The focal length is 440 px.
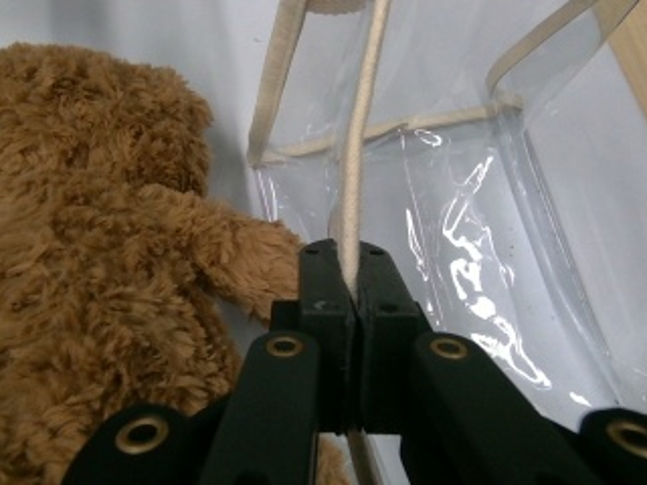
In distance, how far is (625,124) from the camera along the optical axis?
1.097 feet

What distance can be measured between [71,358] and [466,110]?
0.984 ft

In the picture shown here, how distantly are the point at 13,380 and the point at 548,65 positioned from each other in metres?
0.38

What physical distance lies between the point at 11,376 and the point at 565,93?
0.38 metres

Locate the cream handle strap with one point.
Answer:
[354, 190]

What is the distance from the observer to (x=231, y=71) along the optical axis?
1.051 ft

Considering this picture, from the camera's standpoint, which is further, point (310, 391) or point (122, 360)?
point (122, 360)

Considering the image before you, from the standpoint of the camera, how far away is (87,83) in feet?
0.62

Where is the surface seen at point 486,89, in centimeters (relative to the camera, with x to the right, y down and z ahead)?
(12.0, -11.3, 33.2)

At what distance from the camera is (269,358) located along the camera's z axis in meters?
0.07

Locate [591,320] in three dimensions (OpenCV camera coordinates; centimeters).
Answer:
(17.2, 5.0, 29.3)

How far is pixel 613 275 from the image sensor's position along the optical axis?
30.3 cm

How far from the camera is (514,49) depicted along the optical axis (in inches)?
13.49

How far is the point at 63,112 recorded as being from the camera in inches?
7.02

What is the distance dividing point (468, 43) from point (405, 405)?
1.092 ft

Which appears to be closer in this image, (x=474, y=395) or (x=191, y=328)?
(x=474, y=395)

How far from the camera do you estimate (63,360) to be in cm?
12.0

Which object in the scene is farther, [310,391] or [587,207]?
[587,207]
